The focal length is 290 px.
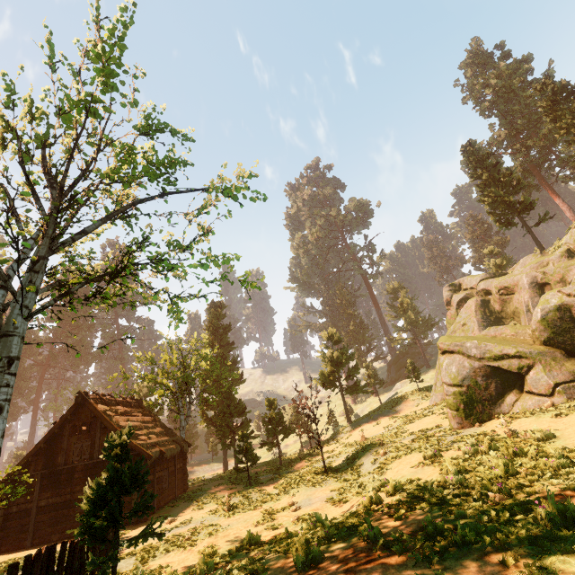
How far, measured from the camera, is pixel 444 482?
8.40 metres

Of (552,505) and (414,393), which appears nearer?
(552,505)

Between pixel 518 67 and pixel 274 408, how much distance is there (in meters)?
59.6

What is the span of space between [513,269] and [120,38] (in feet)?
119

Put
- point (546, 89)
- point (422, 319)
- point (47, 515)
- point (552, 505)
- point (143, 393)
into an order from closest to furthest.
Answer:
point (552, 505) → point (47, 515) → point (546, 89) → point (143, 393) → point (422, 319)

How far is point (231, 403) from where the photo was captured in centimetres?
3177

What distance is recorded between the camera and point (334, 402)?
6681cm

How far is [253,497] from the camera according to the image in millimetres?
17281

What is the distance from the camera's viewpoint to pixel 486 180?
109ft

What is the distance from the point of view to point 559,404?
42.1 feet

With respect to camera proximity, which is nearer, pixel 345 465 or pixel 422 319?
pixel 345 465

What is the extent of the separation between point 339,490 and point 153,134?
58.0 ft

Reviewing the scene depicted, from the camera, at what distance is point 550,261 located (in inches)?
928

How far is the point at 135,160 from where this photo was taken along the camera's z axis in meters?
10.4

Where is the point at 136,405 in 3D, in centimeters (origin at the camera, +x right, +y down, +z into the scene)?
(-1324, 1033, 2514)

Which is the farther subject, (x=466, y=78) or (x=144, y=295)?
(x=466, y=78)

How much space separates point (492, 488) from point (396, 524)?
2.46m

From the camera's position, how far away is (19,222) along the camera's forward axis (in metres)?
10.2

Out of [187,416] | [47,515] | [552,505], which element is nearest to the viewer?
[552,505]

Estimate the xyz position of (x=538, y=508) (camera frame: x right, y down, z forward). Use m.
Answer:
(5.03, 4.41, 5.75)

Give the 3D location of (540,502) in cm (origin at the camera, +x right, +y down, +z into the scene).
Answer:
(540, 460, 614)

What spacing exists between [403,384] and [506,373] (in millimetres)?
34178

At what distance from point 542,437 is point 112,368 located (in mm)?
80703
